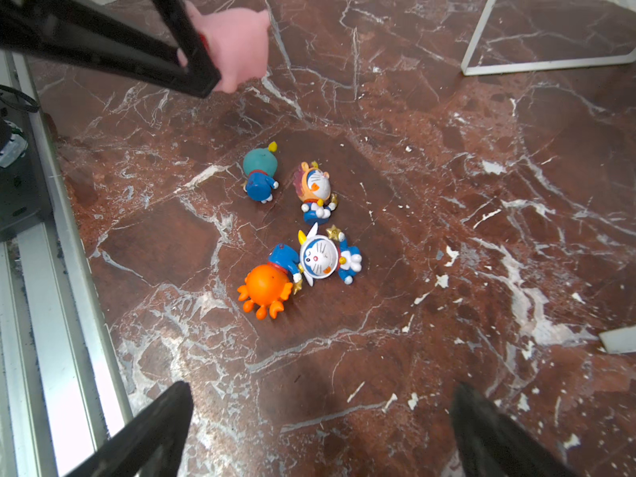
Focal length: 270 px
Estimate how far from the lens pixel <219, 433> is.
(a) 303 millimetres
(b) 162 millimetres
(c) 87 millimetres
b
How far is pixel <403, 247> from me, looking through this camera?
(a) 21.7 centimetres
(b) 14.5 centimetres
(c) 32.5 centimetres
a
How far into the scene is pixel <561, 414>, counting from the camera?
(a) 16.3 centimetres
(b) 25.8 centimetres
a
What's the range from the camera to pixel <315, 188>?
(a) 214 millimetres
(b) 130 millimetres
a
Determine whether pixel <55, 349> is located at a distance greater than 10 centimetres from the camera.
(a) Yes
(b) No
a
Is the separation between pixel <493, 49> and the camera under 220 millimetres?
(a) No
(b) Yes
a
